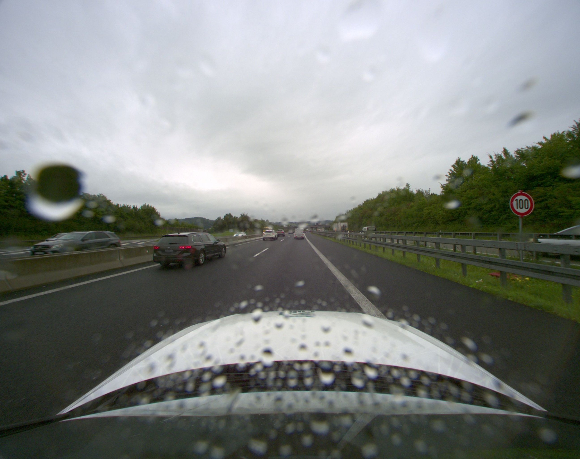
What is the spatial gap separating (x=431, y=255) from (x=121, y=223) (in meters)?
74.2

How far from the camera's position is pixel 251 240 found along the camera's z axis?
33762 mm

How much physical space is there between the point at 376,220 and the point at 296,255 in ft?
181

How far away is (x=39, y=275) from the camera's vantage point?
6284 millimetres

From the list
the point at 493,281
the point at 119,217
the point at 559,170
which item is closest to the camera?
the point at 493,281

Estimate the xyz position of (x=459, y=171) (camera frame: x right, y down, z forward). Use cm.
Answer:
(2727, -921, 3585)

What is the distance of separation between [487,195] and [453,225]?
19.3 feet

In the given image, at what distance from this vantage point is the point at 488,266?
5658mm

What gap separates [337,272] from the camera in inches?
299

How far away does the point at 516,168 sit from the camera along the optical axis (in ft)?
73.7

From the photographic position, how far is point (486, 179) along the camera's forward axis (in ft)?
90.1

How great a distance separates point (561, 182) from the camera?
60.6ft

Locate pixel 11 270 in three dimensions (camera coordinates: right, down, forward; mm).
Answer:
(-7435, 1104, 5710)

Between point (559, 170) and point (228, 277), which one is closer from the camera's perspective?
point (228, 277)

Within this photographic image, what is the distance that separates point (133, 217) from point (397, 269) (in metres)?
83.8

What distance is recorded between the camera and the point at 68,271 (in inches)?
280

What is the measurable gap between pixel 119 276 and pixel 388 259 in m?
11.1

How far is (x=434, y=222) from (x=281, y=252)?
105 ft

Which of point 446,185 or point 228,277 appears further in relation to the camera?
point 446,185

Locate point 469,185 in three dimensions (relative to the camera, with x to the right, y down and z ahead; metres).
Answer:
(24.41, -5.81, 30.14)

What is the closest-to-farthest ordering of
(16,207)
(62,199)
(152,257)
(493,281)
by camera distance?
(493,281) < (152,257) < (16,207) < (62,199)

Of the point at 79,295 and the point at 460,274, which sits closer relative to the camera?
the point at 79,295

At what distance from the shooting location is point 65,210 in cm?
4536
